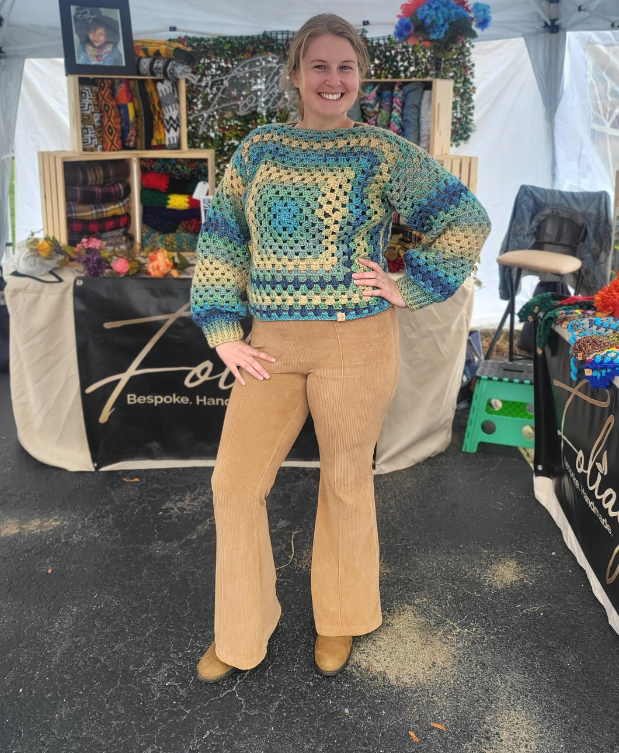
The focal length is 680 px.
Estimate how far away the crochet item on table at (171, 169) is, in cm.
329.7
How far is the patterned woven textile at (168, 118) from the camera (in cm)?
319.9
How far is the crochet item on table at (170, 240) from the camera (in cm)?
334.4
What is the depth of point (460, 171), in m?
3.061
